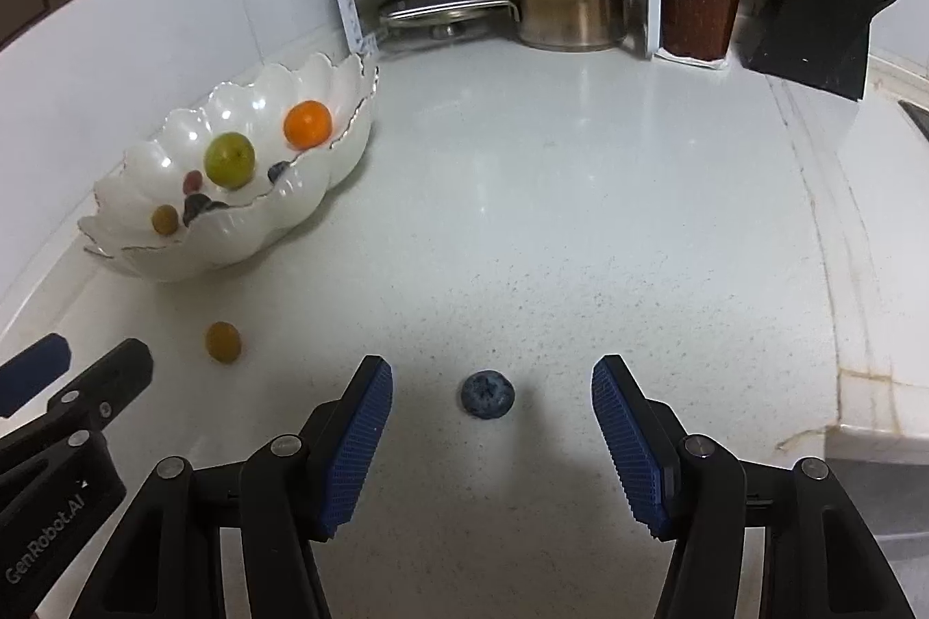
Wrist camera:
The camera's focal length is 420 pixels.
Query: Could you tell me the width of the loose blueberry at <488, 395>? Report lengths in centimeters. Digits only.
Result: 2.2
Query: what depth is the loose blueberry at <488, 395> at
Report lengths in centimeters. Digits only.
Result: 16.7
